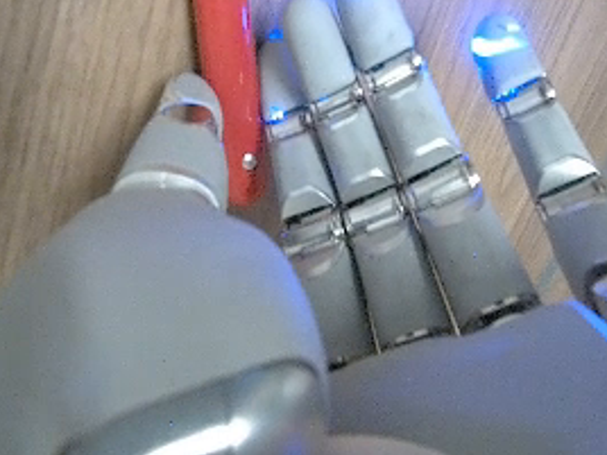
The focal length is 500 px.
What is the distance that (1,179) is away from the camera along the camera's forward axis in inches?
5.18

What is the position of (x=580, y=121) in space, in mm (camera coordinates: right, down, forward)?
(153, -55, 282)

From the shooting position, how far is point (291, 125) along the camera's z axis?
125 mm

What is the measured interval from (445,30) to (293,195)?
115 mm

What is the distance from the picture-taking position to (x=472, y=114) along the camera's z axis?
0.23m

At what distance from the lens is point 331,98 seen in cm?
12.0

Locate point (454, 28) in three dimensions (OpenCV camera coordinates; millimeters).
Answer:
(59, -72, 197)

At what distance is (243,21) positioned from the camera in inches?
5.19

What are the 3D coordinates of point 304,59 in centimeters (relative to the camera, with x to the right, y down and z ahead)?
(0.0, -3.8, 12.4)

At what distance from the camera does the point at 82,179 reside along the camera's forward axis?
144 millimetres

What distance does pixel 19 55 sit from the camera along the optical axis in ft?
0.40

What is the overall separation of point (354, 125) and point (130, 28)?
0.07 meters

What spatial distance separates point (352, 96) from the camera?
0.395ft

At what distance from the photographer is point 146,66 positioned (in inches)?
5.48
